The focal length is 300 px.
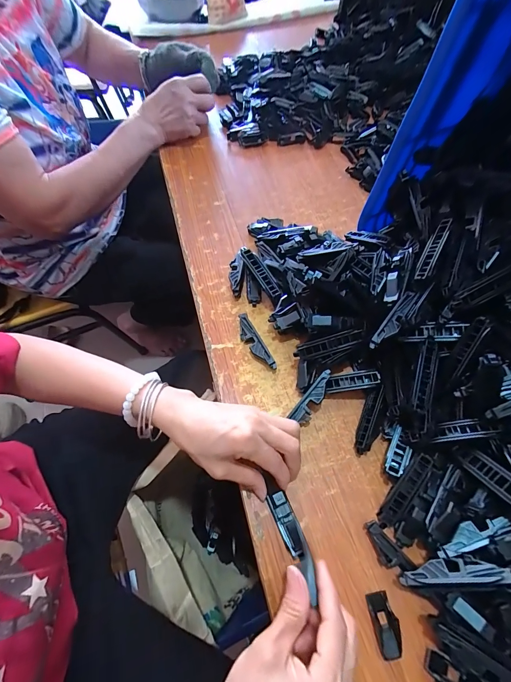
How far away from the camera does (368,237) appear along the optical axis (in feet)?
1.317

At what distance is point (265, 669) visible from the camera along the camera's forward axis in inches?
7.59

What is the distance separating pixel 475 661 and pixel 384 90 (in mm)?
853

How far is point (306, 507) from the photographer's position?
0.297 m

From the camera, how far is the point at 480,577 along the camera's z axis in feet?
0.758

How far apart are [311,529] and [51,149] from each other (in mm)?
665

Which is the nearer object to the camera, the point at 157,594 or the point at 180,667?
the point at 180,667

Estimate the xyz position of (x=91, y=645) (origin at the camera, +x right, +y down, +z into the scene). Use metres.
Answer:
(-0.196, 0.364, 0.361)

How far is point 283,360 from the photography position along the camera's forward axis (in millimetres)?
370

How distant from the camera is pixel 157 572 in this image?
0.430 metres

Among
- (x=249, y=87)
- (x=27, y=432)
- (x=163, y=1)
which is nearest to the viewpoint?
(x=27, y=432)

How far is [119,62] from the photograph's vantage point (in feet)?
2.089

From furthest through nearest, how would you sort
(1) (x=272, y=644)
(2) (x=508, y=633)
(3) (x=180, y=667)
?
(3) (x=180, y=667), (2) (x=508, y=633), (1) (x=272, y=644)

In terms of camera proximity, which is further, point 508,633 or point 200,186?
point 200,186

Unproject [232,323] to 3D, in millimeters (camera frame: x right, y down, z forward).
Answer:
(-29, -22, 390)

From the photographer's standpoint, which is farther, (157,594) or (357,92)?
(357,92)

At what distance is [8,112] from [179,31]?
0.621 meters

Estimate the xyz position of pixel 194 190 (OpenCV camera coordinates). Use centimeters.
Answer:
(-10.1, -24.8, 49.8)

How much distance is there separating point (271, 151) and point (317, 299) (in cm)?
38.9

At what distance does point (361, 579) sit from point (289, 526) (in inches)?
3.01

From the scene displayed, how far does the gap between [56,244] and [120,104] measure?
1.342m

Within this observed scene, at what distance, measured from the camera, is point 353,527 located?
0.290 metres

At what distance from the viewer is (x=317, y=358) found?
0.342m
